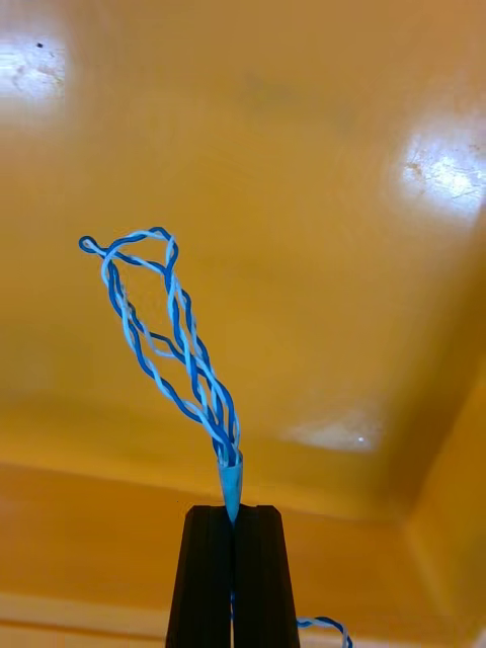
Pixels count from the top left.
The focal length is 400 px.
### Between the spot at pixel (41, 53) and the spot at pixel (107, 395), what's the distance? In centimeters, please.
It comes to 14.9 centimeters.

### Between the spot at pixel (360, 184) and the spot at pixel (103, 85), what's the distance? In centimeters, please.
It comes to 11.1 centimeters.

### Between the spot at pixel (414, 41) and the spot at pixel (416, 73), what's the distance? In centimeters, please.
It comes to 1.1 centimeters.

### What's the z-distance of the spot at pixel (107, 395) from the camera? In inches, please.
Estimated at 8.0 inches.

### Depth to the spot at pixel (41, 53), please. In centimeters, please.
14.9 centimeters, roughly.

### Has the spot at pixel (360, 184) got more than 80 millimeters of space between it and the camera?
Yes.

